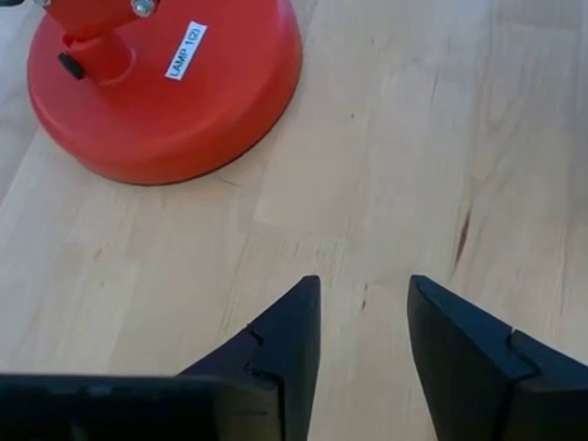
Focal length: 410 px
[request] Work out how far pixel <469, 91> is from the camera's viewpoint. Roughly is fine.
[reply] Approx. 8 inches
[request] At what distance from the camera does pixel <235, 212> appear? Roughly is fine.
[reply] Approx. 8 inches
[request] How far off is pixel <122, 123> from whoever took this picture? Roughly is fine.
[reply] Approx. 8 inches
[request] What's the depth to pixel <577, 29>? Roughly is fine.
[reply] Approx. 8 inches
[request] Say the depth of pixel <6, 351>. Roughly is fine.
[reply] Approx. 8 inches
[request] distance camera pixel <436, 67>
Roughly is fine.
[reply] Approx. 8 inches
[request] Could you estimate how far pixel <516, 76> is from the camera? Roughly is fine.
[reply] Approx. 8 inches
[request] I need the actual distance from pixel <516, 76> to pixel <235, 212>, not the on-screen one. Roughly is fine.
[reply] Approx. 6 inches
